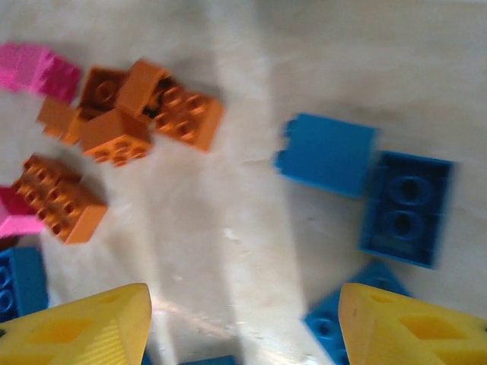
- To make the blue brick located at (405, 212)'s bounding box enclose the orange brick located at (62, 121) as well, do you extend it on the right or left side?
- left
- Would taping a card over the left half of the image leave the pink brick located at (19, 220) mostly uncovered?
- no
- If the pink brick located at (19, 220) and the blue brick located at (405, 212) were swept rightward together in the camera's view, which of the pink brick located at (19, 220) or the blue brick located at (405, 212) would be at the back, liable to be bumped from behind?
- the pink brick
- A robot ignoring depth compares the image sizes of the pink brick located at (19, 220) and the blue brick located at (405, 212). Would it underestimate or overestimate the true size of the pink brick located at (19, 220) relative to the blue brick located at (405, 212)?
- underestimate
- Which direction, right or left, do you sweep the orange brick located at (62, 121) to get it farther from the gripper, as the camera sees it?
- left
